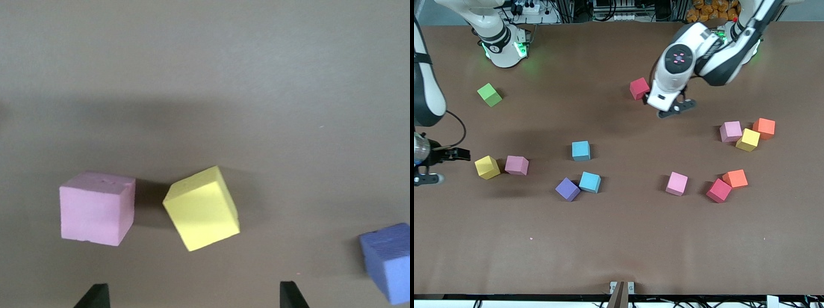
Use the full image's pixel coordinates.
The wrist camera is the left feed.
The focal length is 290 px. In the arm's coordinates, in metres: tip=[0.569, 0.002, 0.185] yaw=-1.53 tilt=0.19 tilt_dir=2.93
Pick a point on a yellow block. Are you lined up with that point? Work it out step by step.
Yellow block: at (201, 208)
Where the gripper would land: (208, 202)
Gap right in the image: about -0.006 m
Gap up in the image: about -0.008 m
Image right, in the arm's axes = (cos(yaw), sin(yaw)) = (cos(-1.53), sin(-1.53)) = (0.041, -0.999)
Image up, in the arm's axes = (-sin(yaw), cos(yaw)) = (0.999, 0.041)
Move = gap right * image right + gap up * image up = -0.006 * (0.041, -0.999) + (-0.008) * (0.999, 0.041) = (-0.008, 0.006) m
Goal = tip + move = (0.569, 0.002) + (-0.008, 0.006) = (0.561, 0.008) m
Length of the move = sqrt((-0.008)^2 + 0.006^2) = 0.010 m
Lined up (within 0.02 m)? 0.010 < 0.02, so yes
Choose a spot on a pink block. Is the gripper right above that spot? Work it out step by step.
Pink block: at (96, 208)
Where the gripper would land: (208, 202)
Gap right in the image: about -0.114 m
Gap up in the image: about -0.007 m
Image right, in the arm's axes = (cos(yaw), sin(yaw)) = (cos(-1.53), sin(-1.53)) = (0.041, -0.999)
Image up, in the arm's axes = (-sin(yaw), cos(yaw)) = (0.999, 0.041)
Move = gap right * image right + gap up * image up = -0.114 * (0.041, -0.999) + (-0.007) * (0.999, 0.041) = (-0.012, 0.114) m
Goal = tip + move = (0.569, 0.002) + (-0.012, 0.114) = (0.557, 0.116) m
Length of the move = sqrt((-0.012)^2 + 0.114^2) = 0.115 m
Lined up (within 0.02 m)? 0.115 >= 0.02, so no
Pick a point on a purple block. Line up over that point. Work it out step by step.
Purple block: at (405, 262)
Where the gripper would land: (208, 202)
Gap right in the image: about 0.206 m
Gap up in the image: about -0.067 m
Image right, in the arm's axes = (cos(yaw), sin(yaw)) = (cos(-1.53), sin(-1.53)) = (0.041, -0.999)
Image up, in the arm's axes = (-sin(yaw), cos(yaw)) = (0.999, 0.041)
Move = gap right * image right + gap up * image up = 0.206 * (0.041, -0.999) + (-0.067) * (0.999, 0.041) = (-0.058, -0.209) m
Goal = tip + move = (0.569, 0.002) + (-0.058, -0.209) = (0.511, -0.207) m
Length of the move = sqrt((-0.058)^2 + (-0.209)^2) = 0.217 m
Lined up to begin with (within 0.02 m)? 0.217 >= 0.02, so no
